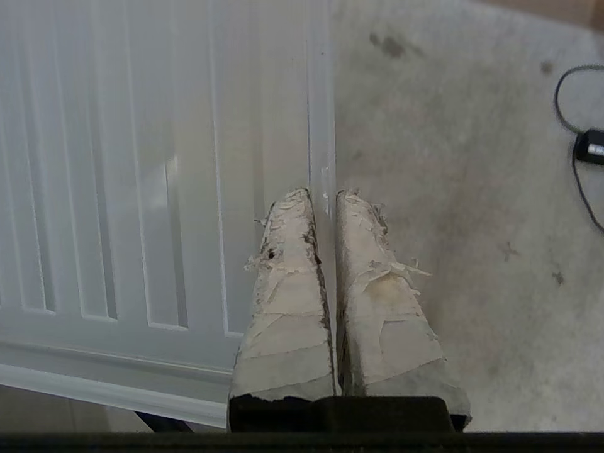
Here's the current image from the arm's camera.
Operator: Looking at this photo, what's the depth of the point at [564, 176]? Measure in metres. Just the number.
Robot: 0.681
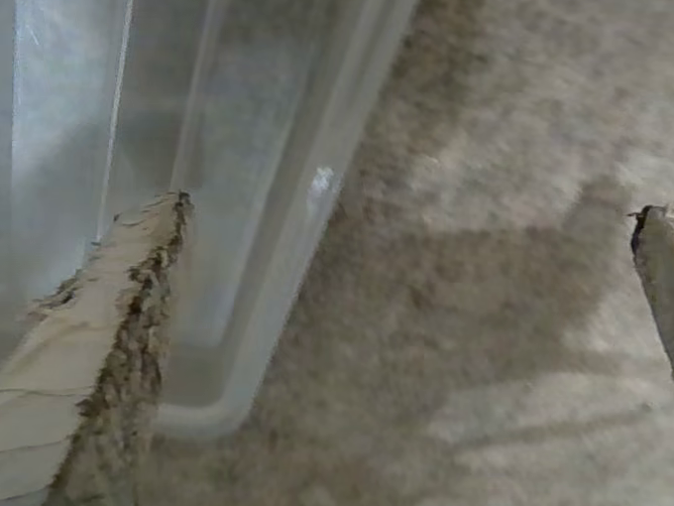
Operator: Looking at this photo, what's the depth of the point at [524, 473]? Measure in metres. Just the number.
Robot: 0.207
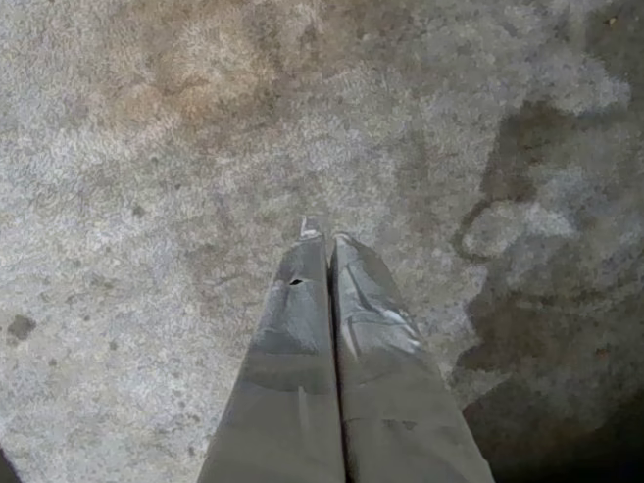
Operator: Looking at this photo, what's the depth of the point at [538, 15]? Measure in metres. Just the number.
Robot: 0.435
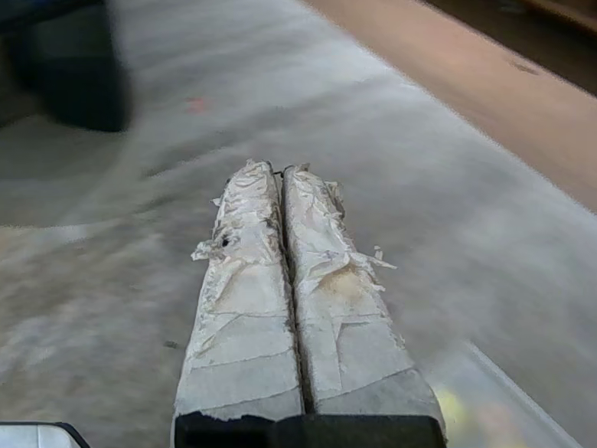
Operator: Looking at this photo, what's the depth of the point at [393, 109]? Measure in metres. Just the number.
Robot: 1.194
